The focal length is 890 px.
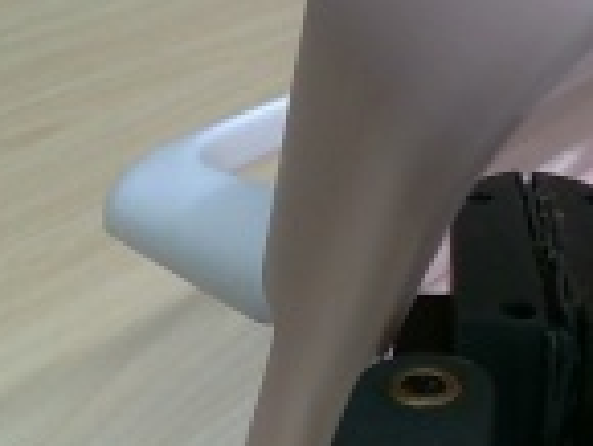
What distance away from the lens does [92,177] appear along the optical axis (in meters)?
0.412

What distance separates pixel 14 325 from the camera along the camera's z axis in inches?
14.37

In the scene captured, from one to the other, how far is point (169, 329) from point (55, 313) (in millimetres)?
45

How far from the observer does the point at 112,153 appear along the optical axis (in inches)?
16.60

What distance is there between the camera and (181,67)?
18.06 inches

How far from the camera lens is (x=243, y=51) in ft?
1.534

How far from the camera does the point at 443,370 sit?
74 mm

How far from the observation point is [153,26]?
47.8cm

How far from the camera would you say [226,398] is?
34.4cm

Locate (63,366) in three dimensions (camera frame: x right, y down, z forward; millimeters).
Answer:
(-85, 54, 354)

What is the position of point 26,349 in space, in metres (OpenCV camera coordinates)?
(-0.099, 0.048, 0.358)

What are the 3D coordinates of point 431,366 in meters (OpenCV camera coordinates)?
(0.012, 0.012, 0.075)

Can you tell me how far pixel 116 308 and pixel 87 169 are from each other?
7.7cm

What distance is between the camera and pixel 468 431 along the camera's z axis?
0.219 feet
